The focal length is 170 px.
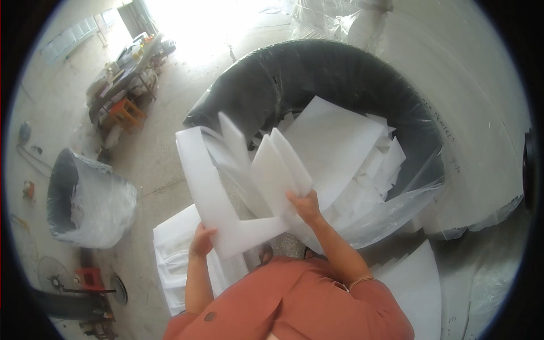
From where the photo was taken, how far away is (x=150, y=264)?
1.260 meters

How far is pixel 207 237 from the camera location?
0.465 m

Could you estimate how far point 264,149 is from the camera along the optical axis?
511 millimetres

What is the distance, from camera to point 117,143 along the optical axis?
201.0cm

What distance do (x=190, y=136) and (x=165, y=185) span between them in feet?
4.662

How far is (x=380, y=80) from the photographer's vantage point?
727 millimetres

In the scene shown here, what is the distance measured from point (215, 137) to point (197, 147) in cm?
11.7

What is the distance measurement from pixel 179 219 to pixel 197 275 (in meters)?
0.897

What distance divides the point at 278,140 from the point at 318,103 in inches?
26.00

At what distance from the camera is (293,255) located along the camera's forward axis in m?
1.281

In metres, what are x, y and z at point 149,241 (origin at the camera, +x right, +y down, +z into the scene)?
(-1.264, 0.744, 1.405)

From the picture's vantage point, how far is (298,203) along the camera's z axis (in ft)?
1.458

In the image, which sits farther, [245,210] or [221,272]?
[245,210]

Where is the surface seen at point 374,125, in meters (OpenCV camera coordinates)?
(0.580, -0.255, 0.815)

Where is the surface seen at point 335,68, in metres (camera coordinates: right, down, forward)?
(0.387, -0.606, 0.850)

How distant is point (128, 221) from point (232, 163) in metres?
1.734

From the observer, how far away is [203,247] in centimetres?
45.7

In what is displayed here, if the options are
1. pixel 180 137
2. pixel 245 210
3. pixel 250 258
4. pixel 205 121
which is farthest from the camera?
pixel 245 210

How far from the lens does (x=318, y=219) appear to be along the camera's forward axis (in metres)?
0.426

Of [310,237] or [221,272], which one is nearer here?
[310,237]

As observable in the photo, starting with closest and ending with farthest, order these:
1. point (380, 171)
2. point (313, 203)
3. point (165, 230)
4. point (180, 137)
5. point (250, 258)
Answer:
1. point (313, 203)
2. point (180, 137)
3. point (380, 171)
4. point (165, 230)
5. point (250, 258)

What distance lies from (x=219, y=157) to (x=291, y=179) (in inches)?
11.55

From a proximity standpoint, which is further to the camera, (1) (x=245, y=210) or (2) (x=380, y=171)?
(1) (x=245, y=210)
